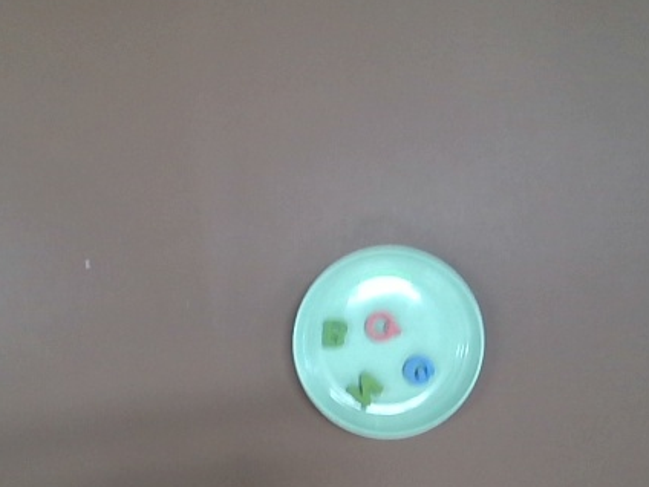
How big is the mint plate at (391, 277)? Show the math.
True span ≈ 20.1 cm
Edge pixels: (388, 245), (388, 438)
Span in the image = 438 - 245 = 193 px
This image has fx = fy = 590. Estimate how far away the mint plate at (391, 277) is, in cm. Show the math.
Distance = focal length × true span / span in the image = 590 × 20.1 / 193 = 61.4 cm
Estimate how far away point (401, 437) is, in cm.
61.6
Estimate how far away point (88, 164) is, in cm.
64.1
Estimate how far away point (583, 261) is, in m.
0.620
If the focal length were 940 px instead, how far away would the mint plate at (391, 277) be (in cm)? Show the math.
Distance = focal length × true span / span in the image = 940 × 20.1 / 193 = 97.9 cm
